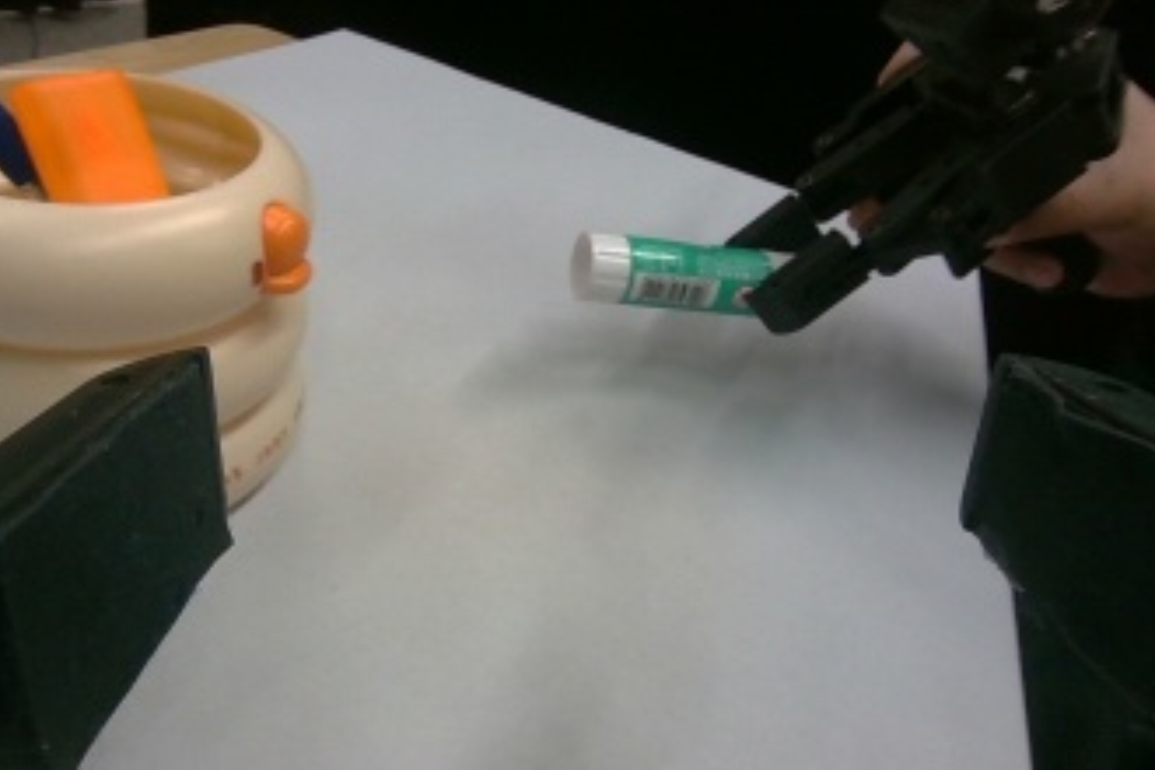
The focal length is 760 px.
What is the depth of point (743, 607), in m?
0.233
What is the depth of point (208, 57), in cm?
54.6
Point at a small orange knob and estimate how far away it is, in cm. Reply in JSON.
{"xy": [288, 246], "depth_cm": 17.9}
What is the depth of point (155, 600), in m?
0.076
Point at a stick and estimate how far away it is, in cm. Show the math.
Location: (663, 271)
Opposite edges: (571, 264), (759, 283)
Span in the image = √((759 - 571)² + (283 - 264)²) = 189 px
Actual span ≈ 6.9 cm
Depth = focal length · actual span / span in the image = 760 · 6.9 / 189 = 27.7 cm
